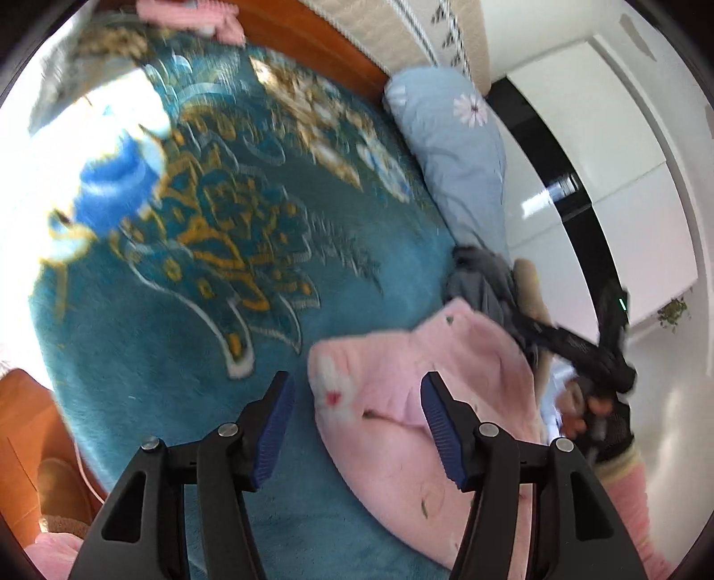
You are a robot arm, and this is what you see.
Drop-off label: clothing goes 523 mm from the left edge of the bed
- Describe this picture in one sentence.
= A pink piece of clothing lies on a bed with a teal flowered cover, with a pillow further back, white cabinets behind, and a person's hand holding a black device on the right.
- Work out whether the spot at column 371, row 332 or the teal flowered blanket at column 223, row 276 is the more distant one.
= spot at column 371, row 332
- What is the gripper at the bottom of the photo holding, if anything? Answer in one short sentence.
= Its jaws are open and it doesn't appear to be holding anything.
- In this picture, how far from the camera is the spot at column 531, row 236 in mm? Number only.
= 1543
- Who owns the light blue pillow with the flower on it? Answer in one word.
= Unknown
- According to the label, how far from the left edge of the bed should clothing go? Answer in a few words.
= 523 mm
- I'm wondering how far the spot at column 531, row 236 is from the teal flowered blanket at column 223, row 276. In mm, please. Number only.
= 1949
